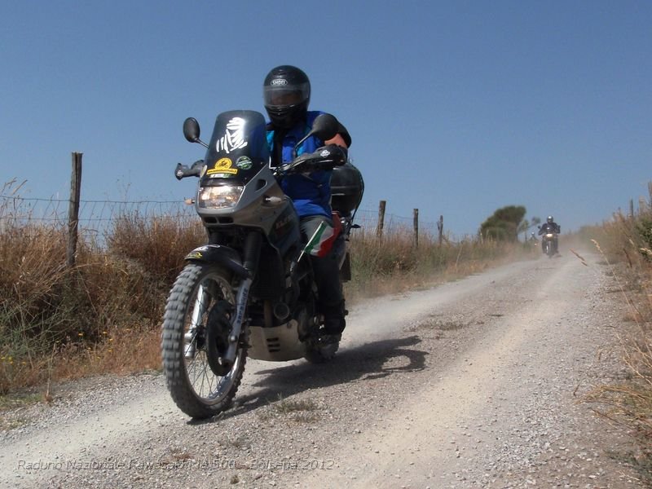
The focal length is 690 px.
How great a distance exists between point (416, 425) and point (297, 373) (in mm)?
1766

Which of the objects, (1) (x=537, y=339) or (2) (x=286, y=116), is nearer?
(2) (x=286, y=116)

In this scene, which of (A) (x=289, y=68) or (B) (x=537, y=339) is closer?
(A) (x=289, y=68)

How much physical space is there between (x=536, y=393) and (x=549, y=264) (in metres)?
15.4

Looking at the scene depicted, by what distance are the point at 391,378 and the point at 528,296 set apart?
4.95 m

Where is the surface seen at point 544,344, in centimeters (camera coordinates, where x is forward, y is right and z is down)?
(577, 181, 83)

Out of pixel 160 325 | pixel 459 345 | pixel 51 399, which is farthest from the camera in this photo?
pixel 160 325

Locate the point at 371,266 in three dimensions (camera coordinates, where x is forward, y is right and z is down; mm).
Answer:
(13008, 848, 405)

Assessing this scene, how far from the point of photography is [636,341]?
5.45m

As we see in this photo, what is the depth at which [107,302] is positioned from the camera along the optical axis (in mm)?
7246

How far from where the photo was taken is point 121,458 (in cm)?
345

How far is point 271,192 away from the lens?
14.2 feet

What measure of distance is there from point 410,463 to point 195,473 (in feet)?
3.26

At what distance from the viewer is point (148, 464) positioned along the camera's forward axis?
3.32 metres

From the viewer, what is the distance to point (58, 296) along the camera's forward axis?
681cm

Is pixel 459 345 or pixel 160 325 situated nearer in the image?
pixel 459 345

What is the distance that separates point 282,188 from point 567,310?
4.12 meters

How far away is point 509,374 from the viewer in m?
4.80

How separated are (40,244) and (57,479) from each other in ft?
13.2

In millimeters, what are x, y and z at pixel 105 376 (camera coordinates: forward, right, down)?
(5574, -1772, 1064)

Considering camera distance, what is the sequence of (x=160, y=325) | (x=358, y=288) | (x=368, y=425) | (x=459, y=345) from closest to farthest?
(x=368, y=425) < (x=459, y=345) < (x=160, y=325) < (x=358, y=288)

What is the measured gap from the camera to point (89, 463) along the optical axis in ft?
11.2

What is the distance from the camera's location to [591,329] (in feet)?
20.7
